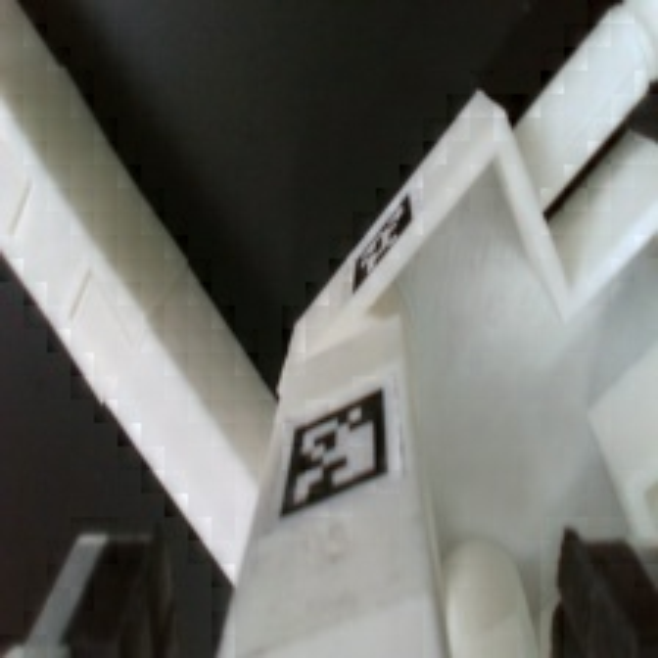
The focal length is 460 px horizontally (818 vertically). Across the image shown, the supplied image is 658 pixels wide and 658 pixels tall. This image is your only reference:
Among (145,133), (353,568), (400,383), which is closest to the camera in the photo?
(353,568)

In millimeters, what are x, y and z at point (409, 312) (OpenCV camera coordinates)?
(24, -2, 148)

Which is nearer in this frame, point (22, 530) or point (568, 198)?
point (568, 198)

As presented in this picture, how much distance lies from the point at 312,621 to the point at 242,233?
0.098 metres

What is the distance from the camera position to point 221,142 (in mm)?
143

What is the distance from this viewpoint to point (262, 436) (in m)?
0.141

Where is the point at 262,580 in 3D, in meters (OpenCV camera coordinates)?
(-0.011, 0.022, 0.072)

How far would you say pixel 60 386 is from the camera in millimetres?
166

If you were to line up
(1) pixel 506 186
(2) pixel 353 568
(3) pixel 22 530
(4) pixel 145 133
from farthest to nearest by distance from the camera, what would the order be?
(3) pixel 22 530 > (4) pixel 145 133 > (1) pixel 506 186 > (2) pixel 353 568

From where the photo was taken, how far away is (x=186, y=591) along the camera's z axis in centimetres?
17.9

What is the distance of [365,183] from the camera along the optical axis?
0.142m

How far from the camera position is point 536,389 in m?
0.149

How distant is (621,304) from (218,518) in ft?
0.410

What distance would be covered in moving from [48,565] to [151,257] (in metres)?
0.099

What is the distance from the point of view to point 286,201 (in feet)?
0.477

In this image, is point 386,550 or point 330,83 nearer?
point 386,550

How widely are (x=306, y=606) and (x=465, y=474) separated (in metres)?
0.104

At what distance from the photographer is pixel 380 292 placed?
0.401ft

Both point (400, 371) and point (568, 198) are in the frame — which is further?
point (568, 198)

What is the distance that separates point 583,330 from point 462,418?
0.039 m

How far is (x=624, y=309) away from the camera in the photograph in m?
0.141

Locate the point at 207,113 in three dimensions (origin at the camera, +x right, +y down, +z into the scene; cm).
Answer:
(-3.9, -3.6, 14.2)

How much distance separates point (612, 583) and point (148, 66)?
138 millimetres
